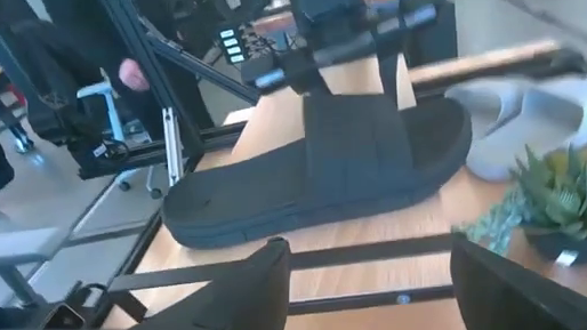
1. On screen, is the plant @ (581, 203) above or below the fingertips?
above
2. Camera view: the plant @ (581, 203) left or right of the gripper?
right
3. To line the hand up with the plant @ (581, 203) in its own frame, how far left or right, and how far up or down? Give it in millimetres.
right by 181 millimetres, then down by 53 millimetres
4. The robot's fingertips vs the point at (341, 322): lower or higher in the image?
higher
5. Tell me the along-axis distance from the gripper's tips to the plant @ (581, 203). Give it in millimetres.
184 millimetres
